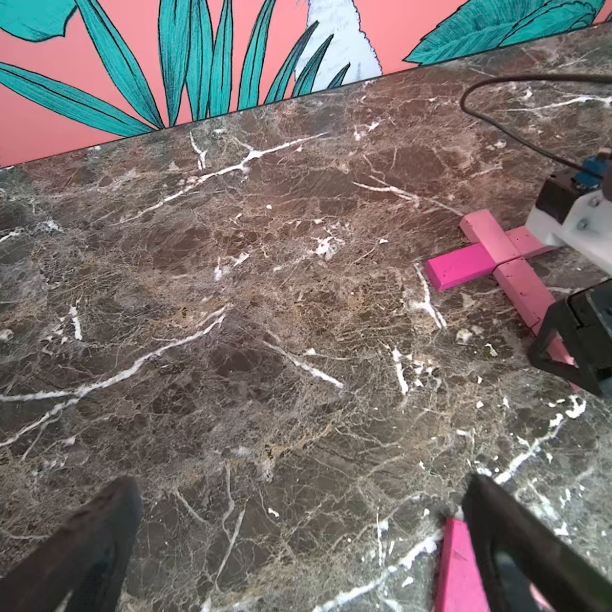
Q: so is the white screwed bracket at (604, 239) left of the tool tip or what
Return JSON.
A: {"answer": false}
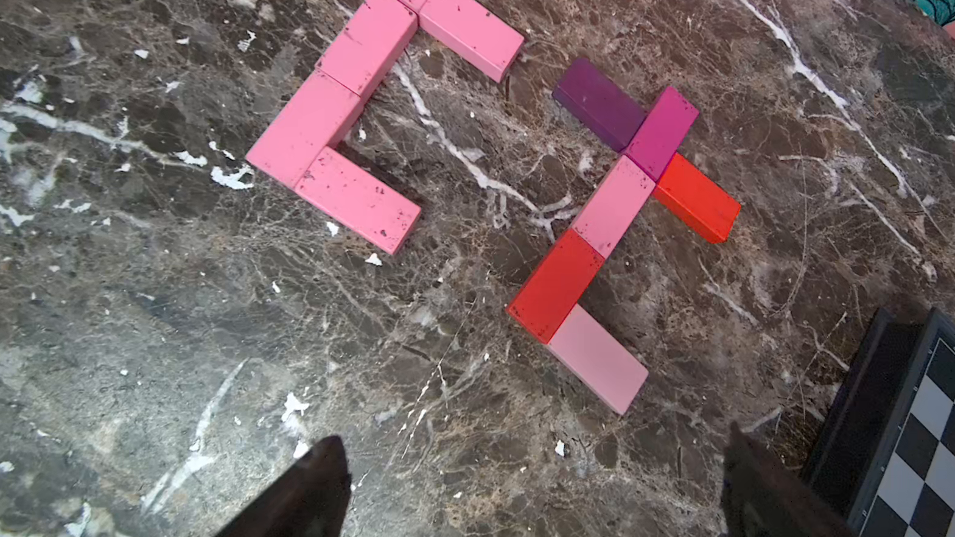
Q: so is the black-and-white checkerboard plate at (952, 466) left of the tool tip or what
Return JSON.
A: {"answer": false}
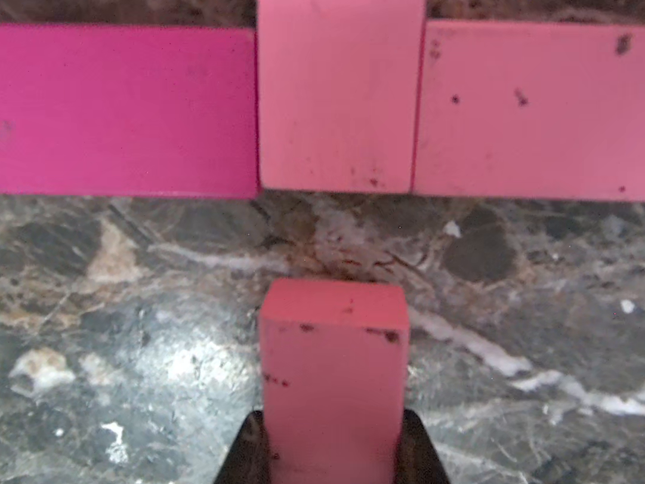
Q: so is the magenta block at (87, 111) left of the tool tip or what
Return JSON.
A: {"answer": true}
